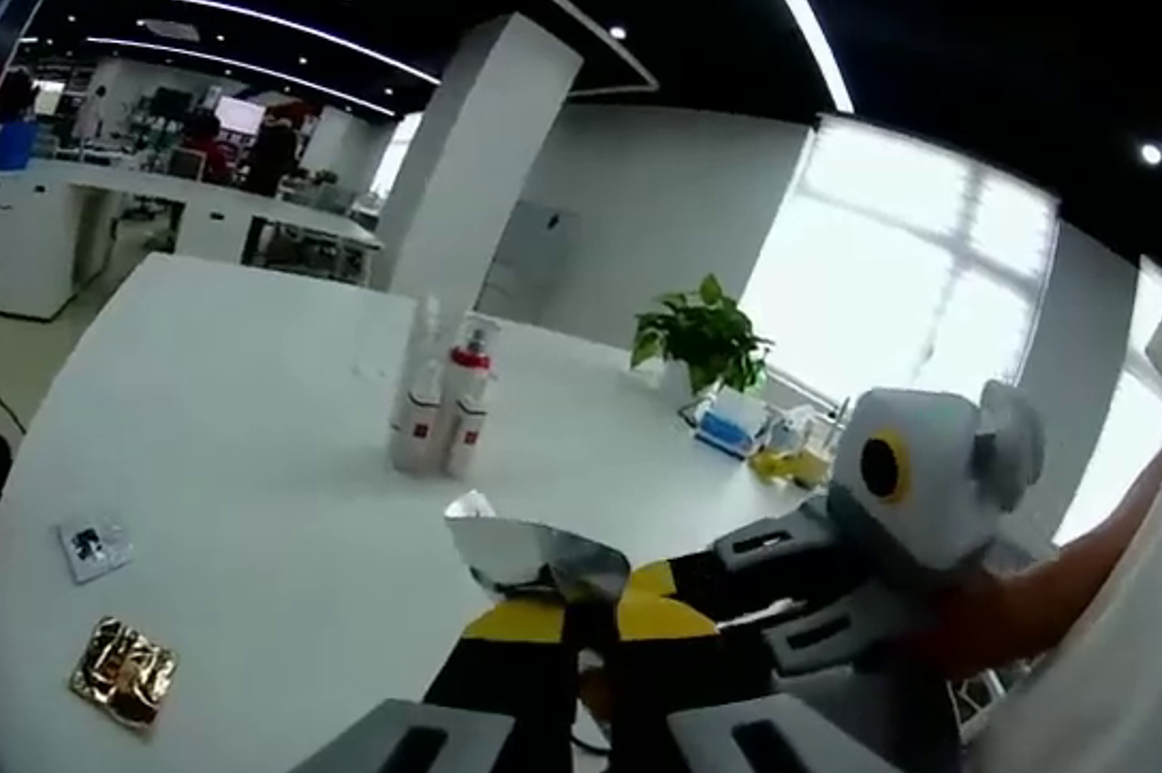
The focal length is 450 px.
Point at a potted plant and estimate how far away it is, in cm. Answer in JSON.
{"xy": [699, 334], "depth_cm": 118.7}
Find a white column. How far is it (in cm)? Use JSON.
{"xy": [494, 105], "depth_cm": 248.8}
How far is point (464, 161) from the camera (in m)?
2.583
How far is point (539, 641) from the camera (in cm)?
8.3
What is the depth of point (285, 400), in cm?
44.7
